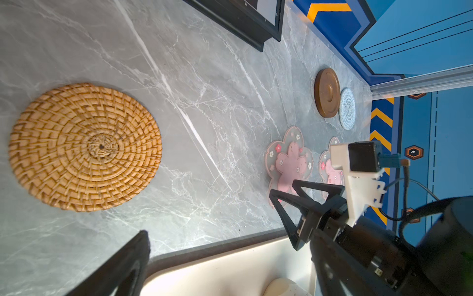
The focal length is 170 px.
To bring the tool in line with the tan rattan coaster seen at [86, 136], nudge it left.
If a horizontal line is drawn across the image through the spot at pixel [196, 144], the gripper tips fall below it.
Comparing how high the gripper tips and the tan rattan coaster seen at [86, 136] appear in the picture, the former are lower.
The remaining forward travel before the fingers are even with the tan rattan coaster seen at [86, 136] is 76 millimeters.
